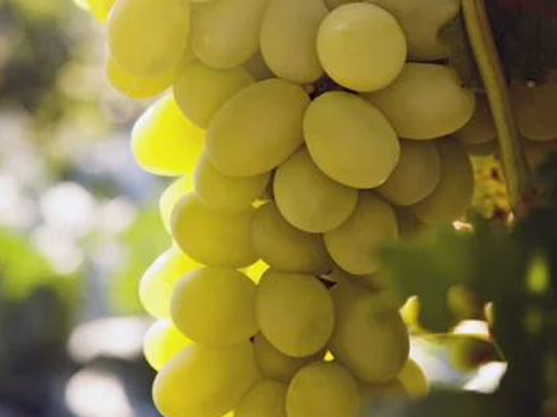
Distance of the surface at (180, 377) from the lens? 0.393 m
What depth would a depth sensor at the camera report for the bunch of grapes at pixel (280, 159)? 0.378 m
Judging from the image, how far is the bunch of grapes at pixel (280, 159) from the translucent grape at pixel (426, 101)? 0.044 m
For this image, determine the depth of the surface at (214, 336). 0.389 m
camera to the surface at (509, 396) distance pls 0.315 m
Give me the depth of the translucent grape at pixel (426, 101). 0.361 m
